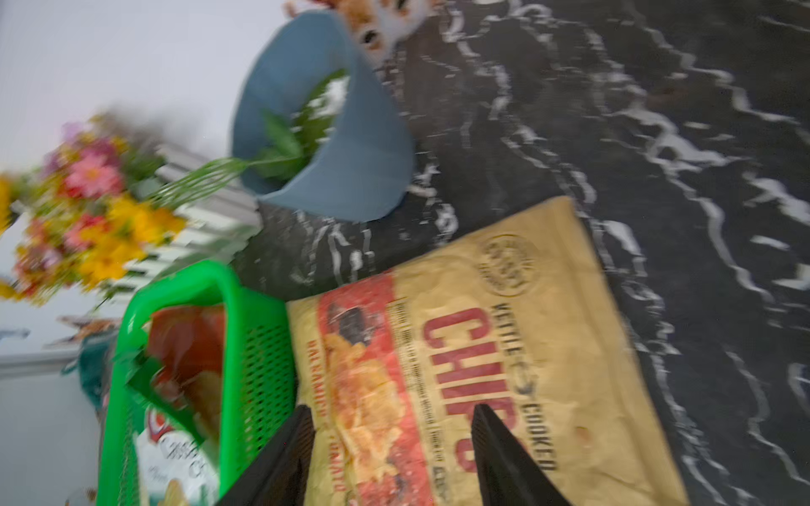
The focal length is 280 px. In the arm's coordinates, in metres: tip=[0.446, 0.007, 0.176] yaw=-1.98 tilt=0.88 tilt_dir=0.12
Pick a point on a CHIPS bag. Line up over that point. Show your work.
CHIPS bag: pixel (504, 350)
Spot straight below the gripper: (495, 373)
Error right in the picture: about 0.008 m
Error up in the picture: about 0.016 m
Picture right, in the arm's axes = (cos(yaw), sin(yaw)) = (cos(-1.98), sin(-1.98)) = (-0.398, -0.917)
Picture up, in the arm's axes = (-sin(yaw), cos(yaw)) = (0.917, -0.398)
Move = error right * picture right + error up * picture up = 0.008 * (-0.398, -0.917) + 0.016 * (0.917, -0.398) = (0.011, -0.014) m
Goal = tip + move = (0.446, 0.007) + (0.011, -0.014) = (0.457, -0.007) m
Distance to move = sqrt(0.011^2 + (-0.014)^2) = 0.018 m
Lined up already (within 0.02 m)? 0.018 < 0.02, so yes
